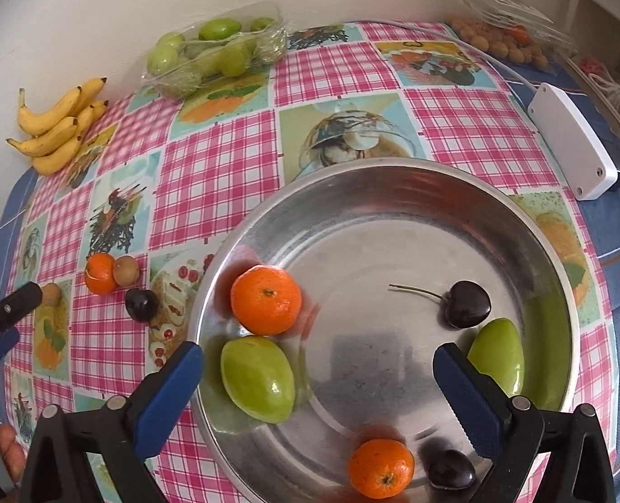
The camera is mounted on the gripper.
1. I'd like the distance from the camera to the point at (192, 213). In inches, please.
8.6
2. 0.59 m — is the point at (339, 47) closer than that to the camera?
Yes
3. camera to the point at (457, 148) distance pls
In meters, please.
0.196
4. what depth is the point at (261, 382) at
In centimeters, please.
13.1
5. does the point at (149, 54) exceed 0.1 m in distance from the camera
Yes
